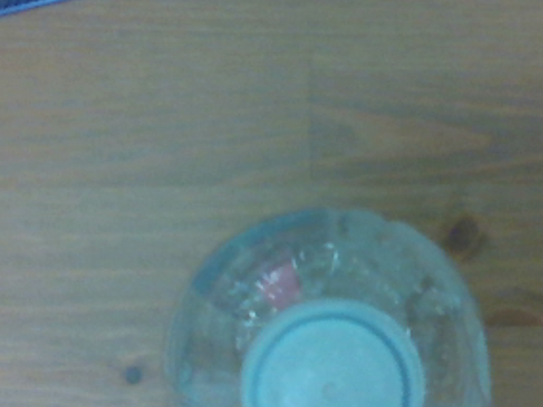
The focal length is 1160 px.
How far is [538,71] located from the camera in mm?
374

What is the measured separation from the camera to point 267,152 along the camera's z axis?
0.374m

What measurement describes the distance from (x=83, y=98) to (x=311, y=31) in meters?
0.077

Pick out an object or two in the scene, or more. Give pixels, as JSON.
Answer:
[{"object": "cap", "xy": [329, 388]}]

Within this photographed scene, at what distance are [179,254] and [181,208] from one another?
1.5 cm

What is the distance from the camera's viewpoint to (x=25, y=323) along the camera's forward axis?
1.224ft

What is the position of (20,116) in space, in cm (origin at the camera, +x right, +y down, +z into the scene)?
(-8.1, -2.8, 37.7)

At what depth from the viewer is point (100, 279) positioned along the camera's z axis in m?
0.373

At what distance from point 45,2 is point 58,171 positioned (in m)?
0.054

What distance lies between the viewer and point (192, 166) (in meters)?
0.375

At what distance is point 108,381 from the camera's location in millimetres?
371

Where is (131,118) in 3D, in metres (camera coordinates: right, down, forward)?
(-0.045, -0.028, 0.376)

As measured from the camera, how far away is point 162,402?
0.371 meters

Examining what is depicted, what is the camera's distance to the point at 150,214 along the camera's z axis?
37.4 centimetres

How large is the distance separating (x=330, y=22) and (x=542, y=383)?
134mm
